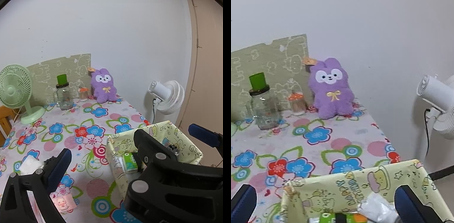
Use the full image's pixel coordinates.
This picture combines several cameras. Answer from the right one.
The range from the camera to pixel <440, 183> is 44.6 inches.
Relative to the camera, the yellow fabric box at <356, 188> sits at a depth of 9.6 inches.
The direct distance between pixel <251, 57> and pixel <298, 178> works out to 19.7 inches.
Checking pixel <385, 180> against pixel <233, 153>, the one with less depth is pixel <385, 180>.
